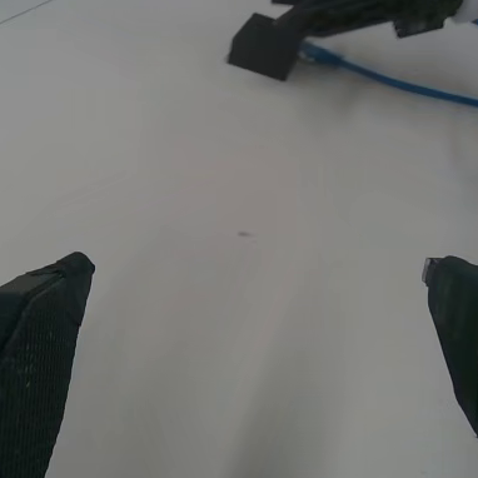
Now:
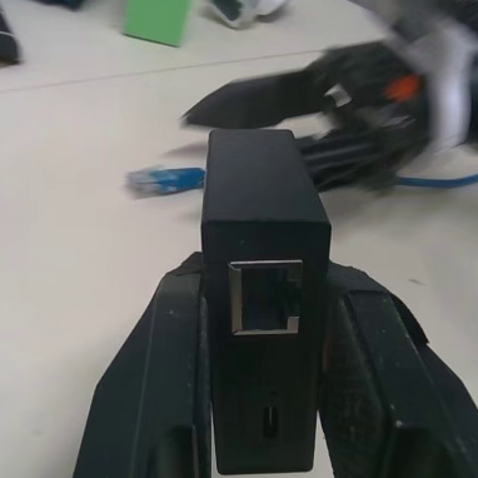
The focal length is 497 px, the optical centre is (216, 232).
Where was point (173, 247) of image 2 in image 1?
out of view
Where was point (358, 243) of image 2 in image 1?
[189, 196]
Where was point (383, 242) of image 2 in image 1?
[216, 184]
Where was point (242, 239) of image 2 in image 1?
moved
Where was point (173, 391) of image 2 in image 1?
on the gripper
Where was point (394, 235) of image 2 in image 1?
[227, 173]
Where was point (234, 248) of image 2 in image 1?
moved
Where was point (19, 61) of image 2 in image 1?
out of view
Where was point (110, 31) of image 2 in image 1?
out of view
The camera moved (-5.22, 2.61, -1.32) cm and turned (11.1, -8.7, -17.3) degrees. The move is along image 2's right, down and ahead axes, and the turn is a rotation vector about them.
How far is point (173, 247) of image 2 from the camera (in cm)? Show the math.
Same point in image 1: out of view, so can't triangulate
Depth by eye ≈ 22.3 cm
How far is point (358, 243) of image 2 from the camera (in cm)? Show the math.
Same point in image 1: (189, 196)
Lens distortion: small
Corrected for the turn = (189, 196) rotated by (-11.1, 8.7, 17.3) degrees = (261, 296)
Disparity in x = 261 − 358 = -97 px
Pixels from centre = 261 − 216 = 45 px
Depth = (focal length × move right − pixels from centre × move ahead) / disparity = (497 × (-5.22) − 45 × (-1.32)) / (-97) = (-2594.34 − (-59.4)) / (-97) = -2534.94 / (-97) = 26.1 cm
